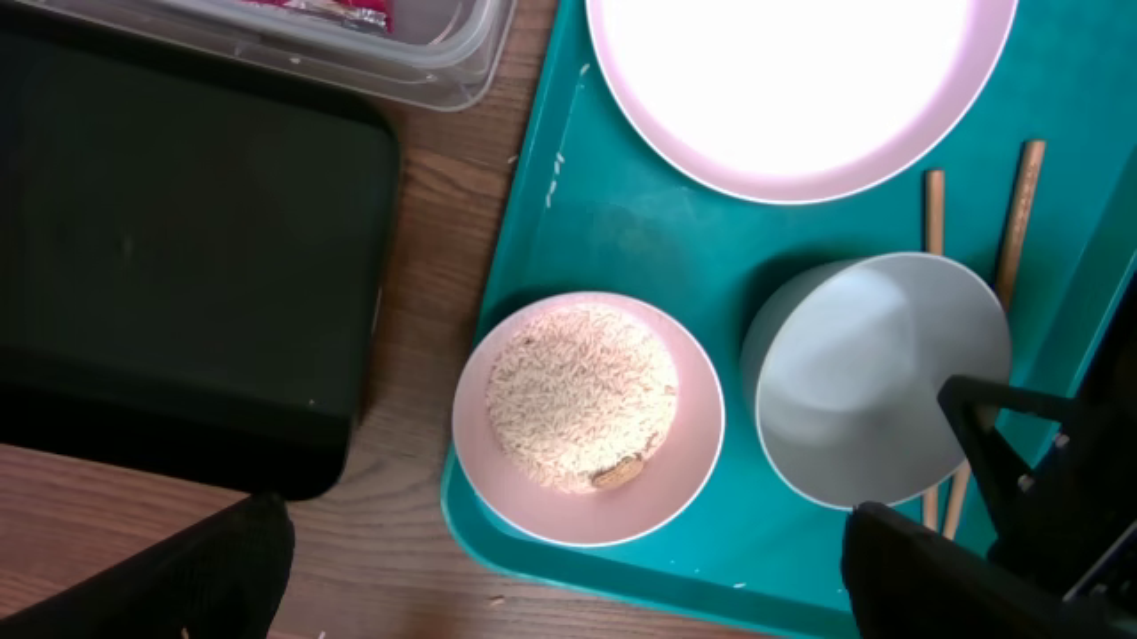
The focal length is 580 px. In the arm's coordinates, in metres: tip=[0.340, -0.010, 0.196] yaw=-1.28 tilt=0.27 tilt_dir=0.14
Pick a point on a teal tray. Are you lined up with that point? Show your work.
Teal tray: at (633, 233)
Going straight down, the gripper lands at: (552, 316)
Gap right in the image ≈ 0.039 m
Gap up in the image ≈ 0.040 m
Image right, in the arm's axes = (cos(yaw), sin(yaw)) = (cos(-1.28), sin(-1.28)) = (0.287, -0.958)
Image up, in the arm's axes = (-sin(yaw), cos(yaw)) = (0.958, 0.287)
Move = gap right × image right + gap up × image up = 0.039 × (0.287, -0.958) + 0.040 × (0.958, 0.287) = (0.050, -0.026) m
New position = tip + move = (0.340, -0.010) + (0.050, -0.026) = (0.390, -0.036) m
Length of the move = √(0.050² + (-0.026)²) = 0.056 m
Lined up (within 0.02 m)? 0.056 ≥ 0.02, so no
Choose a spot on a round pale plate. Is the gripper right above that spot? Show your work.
Round pale plate: at (791, 96)
Going straight down, the gripper lands at: (552, 316)
Gap right in the image ≈ 0.112 m
Gap up in the image ≈ 0.105 m
Image right, in the arm's axes = (cos(yaw), sin(yaw)) = (cos(-1.28), sin(-1.28)) = (0.287, -0.958)
Image up, in the arm's axes = (-sin(yaw), cos(yaw)) = (0.958, 0.287)
Move = gap right × image right + gap up × image up = 0.112 × (0.287, -0.958) + 0.105 × (0.958, 0.287) = (0.133, -0.077) m
New position = tip + move = (0.340, -0.010) + (0.133, -0.077) = (0.473, -0.087) m
Length of the move = √(0.133² + (-0.077)²) = 0.154 m
Lined up (within 0.02 m)? 0.154 ≥ 0.02, so no
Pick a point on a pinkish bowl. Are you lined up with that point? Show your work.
Pinkish bowl: at (606, 517)
Going straight down, the gripper lands at: (552, 316)
Gap right in the image ≈ 0.027 m
Gap up in the image ≈ -0.095 m
Image right, in the arm's axes = (cos(yaw), sin(yaw)) = (cos(-1.28), sin(-1.28)) = (0.287, -0.958)
Image up, in the arm's axes = (-sin(yaw), cos(yaw)) = (0.958, 0.287)
Move = gap right × image right + gap up × image up = 0.027 × (0.287, -0.958) + (-0.095) × (0.958, 0.287) = (-0.083, -0.053) m
New position = tip + move = (0.340, -0.010) + (-0.083, -0.053) = (0.257, -0.063) m
Length of the move = √((-0.083)² + (-0.053)²) = 0.098 m
Lined up (within 0.02 m)? 0.098 ≥ 0.02, so no
